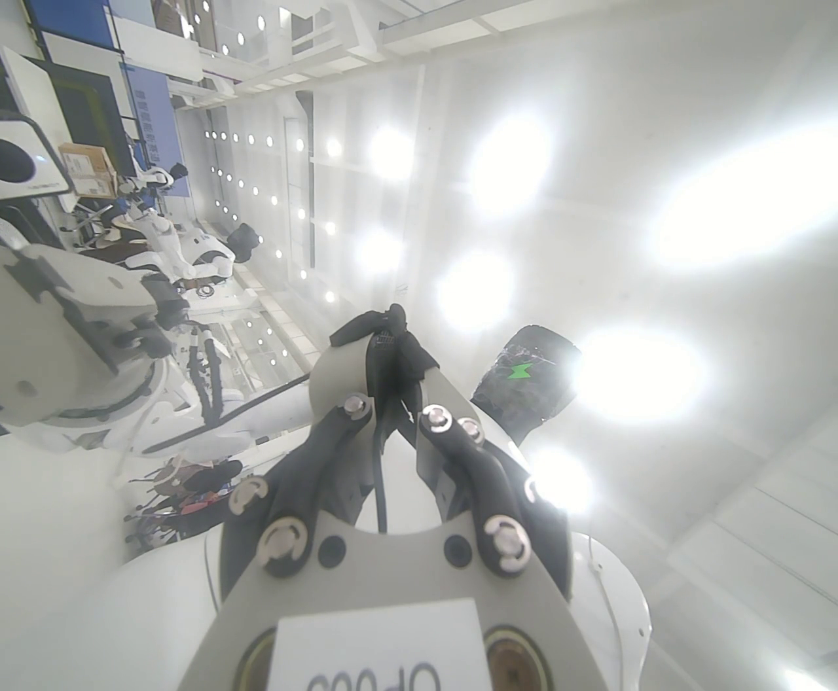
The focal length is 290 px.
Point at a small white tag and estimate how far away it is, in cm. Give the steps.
Position in the image: (429, 646)
Opposite edges: (275, 644), (483, 644)
Size in the image = 483 − 275 = 208 px
True size ≈ 3.3 cm
Distance = focal length × true size ÷ size in the image = 290 × 3.3 ÷ 208 = 4.6 cm
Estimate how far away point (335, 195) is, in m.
5.251
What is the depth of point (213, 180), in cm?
704.4
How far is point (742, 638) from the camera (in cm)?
255.6
